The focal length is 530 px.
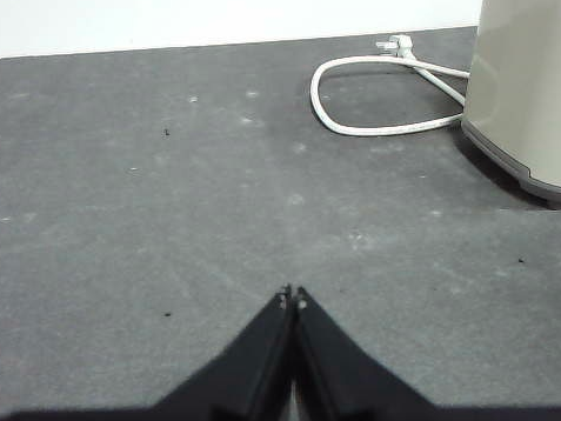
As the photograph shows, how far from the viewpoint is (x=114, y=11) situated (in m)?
0.706

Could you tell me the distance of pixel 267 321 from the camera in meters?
0.110

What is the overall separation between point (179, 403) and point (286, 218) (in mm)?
305

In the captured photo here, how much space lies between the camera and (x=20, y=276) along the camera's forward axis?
1.102 feet

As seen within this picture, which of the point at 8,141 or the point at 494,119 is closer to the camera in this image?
the point at 494,119

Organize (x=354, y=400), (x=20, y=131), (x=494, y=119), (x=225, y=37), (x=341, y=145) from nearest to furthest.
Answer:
(x=354, y=400), (x=494, y=119), (x=341, y=145), (x=20, y=131), (x=225, y=37)

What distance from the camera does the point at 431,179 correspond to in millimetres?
422

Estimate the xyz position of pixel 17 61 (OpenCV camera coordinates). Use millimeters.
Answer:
(-341, -193, 699)

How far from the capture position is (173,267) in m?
0.340

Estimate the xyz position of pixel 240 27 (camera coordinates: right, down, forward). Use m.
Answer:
(-0.056, -0.259, 0.751)

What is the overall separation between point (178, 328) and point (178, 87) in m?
0.378

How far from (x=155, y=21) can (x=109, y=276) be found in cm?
49.4

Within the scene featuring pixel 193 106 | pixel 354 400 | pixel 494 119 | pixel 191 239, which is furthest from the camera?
pixel 193 106

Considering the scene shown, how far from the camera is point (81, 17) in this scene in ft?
2.305

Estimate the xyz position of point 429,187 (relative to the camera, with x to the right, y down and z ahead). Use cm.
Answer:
(11.6, -1.8, 41.2)

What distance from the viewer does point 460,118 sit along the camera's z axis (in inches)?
19.79

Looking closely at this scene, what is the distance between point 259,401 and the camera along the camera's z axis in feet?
0.276

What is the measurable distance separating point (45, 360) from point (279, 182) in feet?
0.697

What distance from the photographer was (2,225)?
0.384 metres

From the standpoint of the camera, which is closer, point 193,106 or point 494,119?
point 494,119

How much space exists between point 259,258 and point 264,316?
9.17 inches

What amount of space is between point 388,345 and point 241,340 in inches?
7.78

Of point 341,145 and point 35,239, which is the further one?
point 341,145
